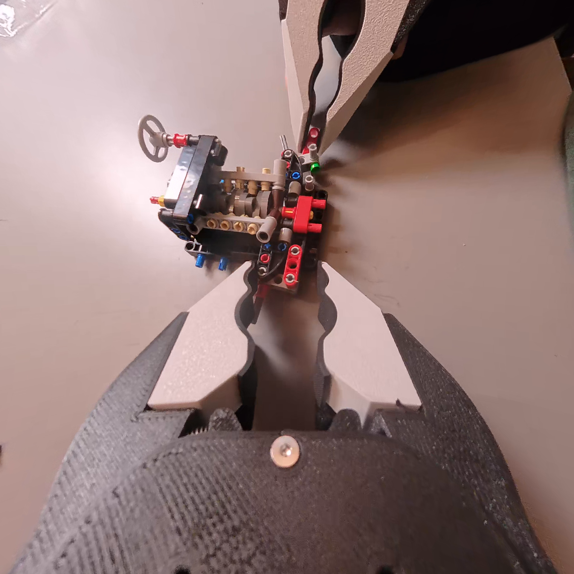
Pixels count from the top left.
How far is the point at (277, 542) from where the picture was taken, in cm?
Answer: Looks like 3.9 cm.
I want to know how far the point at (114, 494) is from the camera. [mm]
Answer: Somewhere near 44 mm.
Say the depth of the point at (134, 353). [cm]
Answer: Estimated at 15.2 cm.
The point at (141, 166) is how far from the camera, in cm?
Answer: The camera is 19.8 cm from the point at (141, 166).
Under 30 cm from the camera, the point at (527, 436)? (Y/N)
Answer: Y
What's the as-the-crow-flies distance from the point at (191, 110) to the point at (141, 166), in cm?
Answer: Straight line: 6.8 cm.
